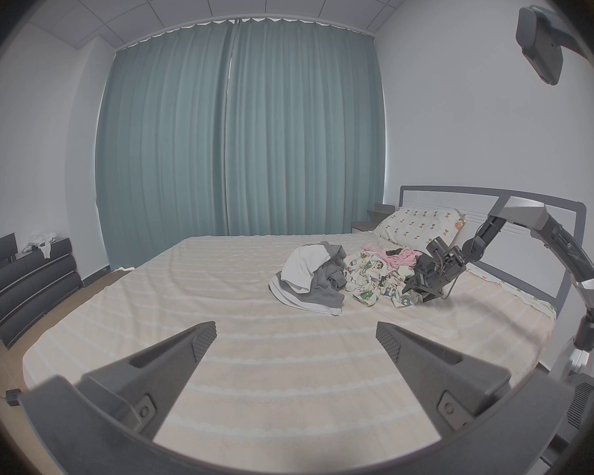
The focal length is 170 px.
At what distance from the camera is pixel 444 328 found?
1.180 feet

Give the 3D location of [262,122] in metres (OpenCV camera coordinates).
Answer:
(-0.322, -1.078, 1.414)

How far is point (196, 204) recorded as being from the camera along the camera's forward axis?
1.498 m

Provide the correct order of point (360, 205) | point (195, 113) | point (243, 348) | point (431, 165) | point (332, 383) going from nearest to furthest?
1. point (332, 383)
2. point (243, 348)
3. point (431, 165)
4. point (195, 113)
5. point (360, 205)

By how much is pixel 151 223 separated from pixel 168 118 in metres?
1.092

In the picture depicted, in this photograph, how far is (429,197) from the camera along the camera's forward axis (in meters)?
1.137

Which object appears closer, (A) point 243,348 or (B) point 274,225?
(A) point 243,348

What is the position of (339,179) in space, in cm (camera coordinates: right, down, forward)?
(43.0, -59.0, 166.7)

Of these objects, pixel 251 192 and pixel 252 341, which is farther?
pixel 251 192

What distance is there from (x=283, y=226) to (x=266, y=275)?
0.998 meters

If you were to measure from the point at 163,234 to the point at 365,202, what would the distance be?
2.229 metres

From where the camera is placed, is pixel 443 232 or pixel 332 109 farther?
pixel 332 109

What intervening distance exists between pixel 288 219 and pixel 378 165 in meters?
1.179

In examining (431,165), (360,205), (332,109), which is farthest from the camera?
(360,205)

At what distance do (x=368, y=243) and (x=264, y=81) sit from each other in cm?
176.8

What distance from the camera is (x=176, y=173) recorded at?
1398mm

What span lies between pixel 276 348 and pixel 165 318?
1.163 ft

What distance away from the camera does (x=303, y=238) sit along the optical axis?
4.436ft

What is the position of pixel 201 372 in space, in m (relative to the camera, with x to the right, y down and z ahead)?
(-0.197, 0.278, 0.268)

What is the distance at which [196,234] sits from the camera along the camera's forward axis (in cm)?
156.0

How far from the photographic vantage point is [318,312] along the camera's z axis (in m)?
0.492

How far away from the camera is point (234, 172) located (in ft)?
4.887

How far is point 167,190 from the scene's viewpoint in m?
1.427
